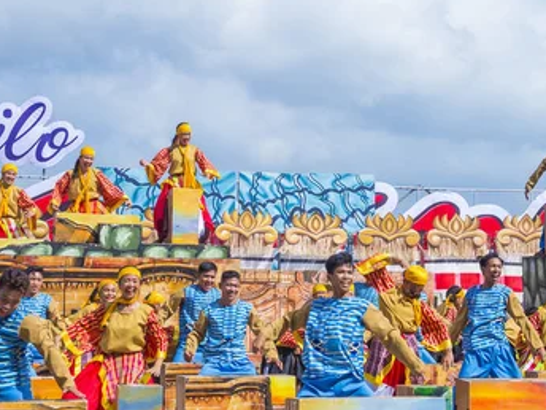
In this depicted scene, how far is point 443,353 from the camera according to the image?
1090 centimetres

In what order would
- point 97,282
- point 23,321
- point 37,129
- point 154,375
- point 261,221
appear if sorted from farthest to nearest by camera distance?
point 37,129 → point 261,221 → point 97,282 → point 154,375 → point 23,321

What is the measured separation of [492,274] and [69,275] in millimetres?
7304

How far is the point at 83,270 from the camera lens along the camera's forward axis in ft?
52.6

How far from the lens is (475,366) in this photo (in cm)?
1065

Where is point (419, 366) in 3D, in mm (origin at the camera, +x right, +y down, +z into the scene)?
(968, 1063, 7668)

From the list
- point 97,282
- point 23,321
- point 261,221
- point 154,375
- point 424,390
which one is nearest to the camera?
point 23,321

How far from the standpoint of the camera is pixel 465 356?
10732 mm

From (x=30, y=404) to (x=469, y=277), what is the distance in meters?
15.9

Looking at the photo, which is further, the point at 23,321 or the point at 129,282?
the point at 129,282

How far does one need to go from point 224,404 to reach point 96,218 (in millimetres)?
7242

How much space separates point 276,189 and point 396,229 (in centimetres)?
640

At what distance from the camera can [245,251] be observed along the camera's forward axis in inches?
808

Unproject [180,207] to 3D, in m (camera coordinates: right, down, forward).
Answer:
(-1.38, 0.04, 17.45)

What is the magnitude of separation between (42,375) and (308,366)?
6083 millimetres

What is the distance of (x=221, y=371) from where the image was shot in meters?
11.0

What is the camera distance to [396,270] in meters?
22.4

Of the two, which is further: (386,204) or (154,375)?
(386,204)

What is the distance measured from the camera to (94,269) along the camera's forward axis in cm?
1607

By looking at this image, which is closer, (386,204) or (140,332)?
(140,332)

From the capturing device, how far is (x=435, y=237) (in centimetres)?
2195

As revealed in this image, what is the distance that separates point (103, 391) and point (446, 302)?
7.31 meters

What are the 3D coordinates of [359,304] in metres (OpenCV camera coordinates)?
(0.57, 0.65, 7.67)
